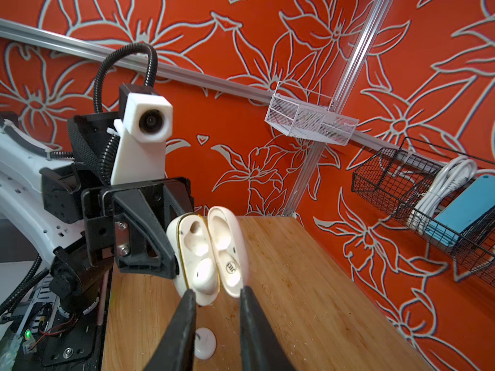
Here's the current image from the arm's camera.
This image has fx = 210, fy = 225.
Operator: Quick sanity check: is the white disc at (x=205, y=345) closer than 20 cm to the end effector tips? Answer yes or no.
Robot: no
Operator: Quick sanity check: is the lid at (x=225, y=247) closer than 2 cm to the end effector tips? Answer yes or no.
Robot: no
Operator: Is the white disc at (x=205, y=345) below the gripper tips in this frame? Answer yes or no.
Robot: yes
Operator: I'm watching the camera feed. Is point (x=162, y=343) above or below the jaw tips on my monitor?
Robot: below
